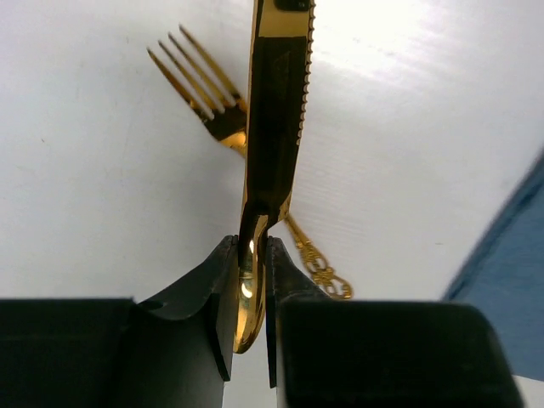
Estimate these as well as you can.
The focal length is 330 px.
Input: From the camera, how far is the surface at [464, 69]? A rough figure will do.
Output: about 173 millimetres
Input: Of the two, the surface at [478, 126] and the surface at [166, 301], which one is farther back?
Output: the surface at [478, 126]
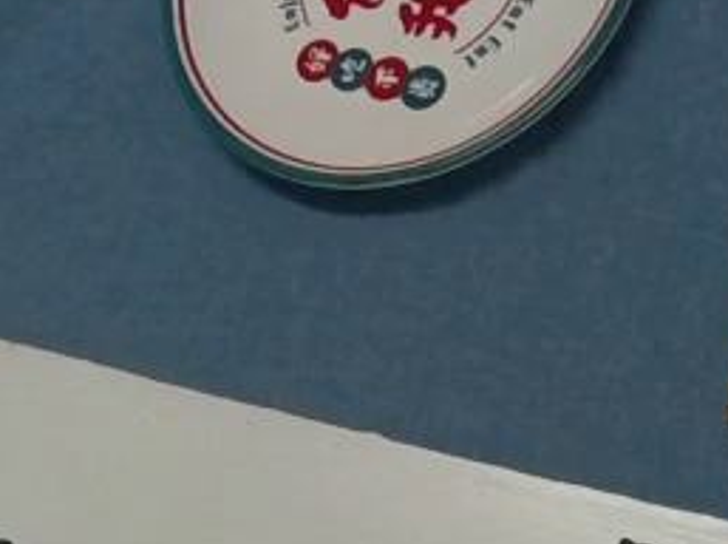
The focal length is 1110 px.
Input: From the camera, how far is the surface at [502, 148]? A rough figure will do.
Output: about 429 millimetres
